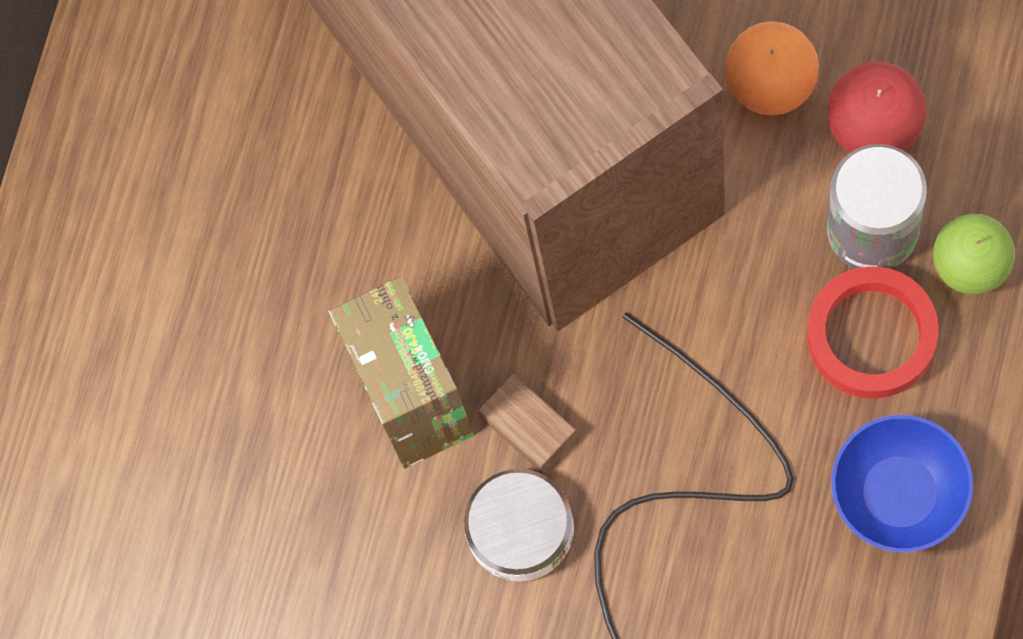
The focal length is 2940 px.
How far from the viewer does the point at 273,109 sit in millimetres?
2449

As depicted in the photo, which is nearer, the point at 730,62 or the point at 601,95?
the point at 601,95

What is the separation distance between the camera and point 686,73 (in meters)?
2.118

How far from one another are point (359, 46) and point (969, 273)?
1.691 feet

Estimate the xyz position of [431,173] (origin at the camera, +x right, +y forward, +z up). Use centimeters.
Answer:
(-6.6, 242.3, 12.0)

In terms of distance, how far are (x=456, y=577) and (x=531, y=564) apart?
7.1 cm

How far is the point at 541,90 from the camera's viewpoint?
2123 mm

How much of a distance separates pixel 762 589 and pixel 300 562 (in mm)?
367

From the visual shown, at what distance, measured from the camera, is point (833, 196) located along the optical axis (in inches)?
89.77

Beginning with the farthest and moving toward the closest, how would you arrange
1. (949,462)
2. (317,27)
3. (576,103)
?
1. (317,27)
2. (949,462)
3. (576,103)

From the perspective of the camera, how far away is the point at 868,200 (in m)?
2.274

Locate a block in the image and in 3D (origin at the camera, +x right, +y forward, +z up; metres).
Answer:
[527, 423], at (0.013, 2.332, -0.083)

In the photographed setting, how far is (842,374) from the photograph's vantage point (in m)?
2.326

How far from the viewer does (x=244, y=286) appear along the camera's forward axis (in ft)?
7.902

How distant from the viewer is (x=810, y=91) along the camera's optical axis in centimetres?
237.6

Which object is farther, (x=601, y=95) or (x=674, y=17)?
(x=674, y=17)

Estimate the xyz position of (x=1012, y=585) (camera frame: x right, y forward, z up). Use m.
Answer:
(0.549, 3.222, -0.291)

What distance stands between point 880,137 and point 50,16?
27.75 inches
